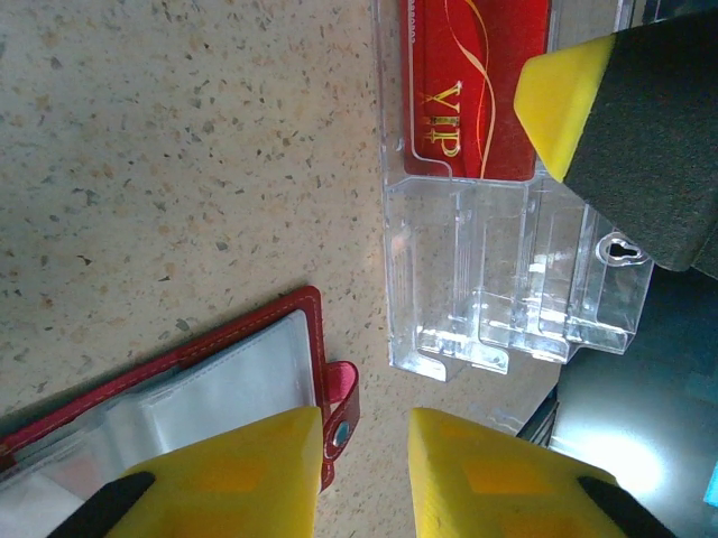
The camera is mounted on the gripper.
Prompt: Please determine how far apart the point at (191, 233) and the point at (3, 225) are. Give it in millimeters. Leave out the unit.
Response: 44

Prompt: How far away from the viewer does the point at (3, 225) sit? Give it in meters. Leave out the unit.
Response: 0.091

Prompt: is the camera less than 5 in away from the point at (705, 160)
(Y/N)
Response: Y.

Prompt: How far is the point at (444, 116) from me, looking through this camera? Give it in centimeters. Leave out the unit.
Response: 17.8

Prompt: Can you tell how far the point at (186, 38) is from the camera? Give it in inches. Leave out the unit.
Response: 4.4

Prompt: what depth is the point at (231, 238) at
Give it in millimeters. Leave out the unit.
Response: 137

